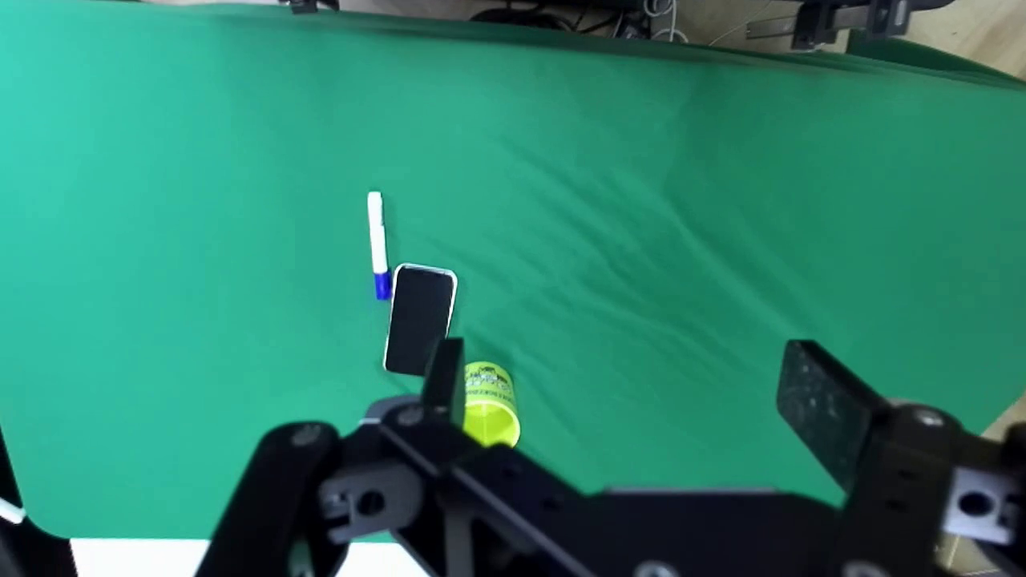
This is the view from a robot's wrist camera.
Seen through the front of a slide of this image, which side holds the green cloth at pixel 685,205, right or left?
right

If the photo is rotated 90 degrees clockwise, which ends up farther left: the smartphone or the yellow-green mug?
the yellow-green mug

